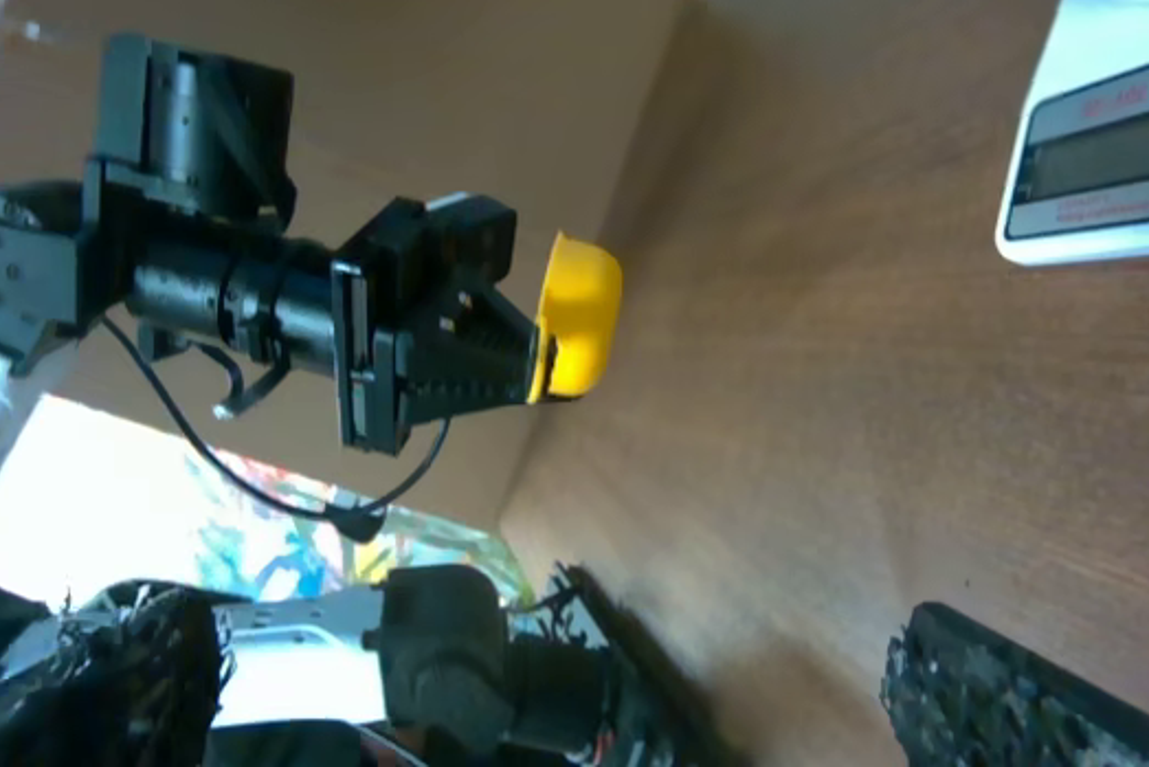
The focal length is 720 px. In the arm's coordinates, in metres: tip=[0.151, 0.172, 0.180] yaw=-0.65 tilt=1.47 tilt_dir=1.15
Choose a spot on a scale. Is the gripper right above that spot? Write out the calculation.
Scale: at (1132, 154)
Going straight down, the gripper lands: right of the image
Error right in the image ≈ 0.073 m (as if seen from straight overhead; perspective puts the point's pixel left of the landing spot)
Error up in the image ≈ 0.177 m
Image right, in the arm's axes = (cos(yaw), sin(yaw)) = (cos(-0.65), sin(-0.65)) = (0.796, -0.605)
Image up, in the arm's axes = (-sin(yaw), cos(yaw)) = (0.605, 0.796)
Move = error right × image right + error up × image up = 0.073 × (0.796, -0.605) + 0.177 × (0.605, 0.796) = (0.165, 0.097) m
Target = tip + move = (0.151, 0.172) + (0.165, 0.097) = (0.316, 0.269) m
Length of the move = √(0.165² + 0.097²) = 0.191 m
Lined up (within 0.02 m)? 0.191 ≥ 0.02, so no
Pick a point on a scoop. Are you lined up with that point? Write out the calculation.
Scoop: at (581, 317)
Going straight down, the gripper lands: right of the image
Error right in the image ≈ -0.060 m
Error up in the image ≈ 0.172 m
Image right, in the arm's axes = (cos(yaw), sin(yaw)) = (cos(-0.65), sin(-0.65)) = (0.796, -0.605)
Image up, in the arm's axes = (-sin(yaw), cos(yaw)) = (0.605, 0.796)
Move = error right × image right + error up × image up = -0.060 × (0.796, -0.605) + 0.172 × (0.605, 0.796) = (0.056, 0.173) m
Target = tip + move = (0.151, 0.172) + (0.056, 0.173) = (0.207, 0.345) m
Length of the move = √(0.056² + 0.173²) = 0.182 m
Lined up (within 0.02 m)? 0.182 ≥ 0.02, so no
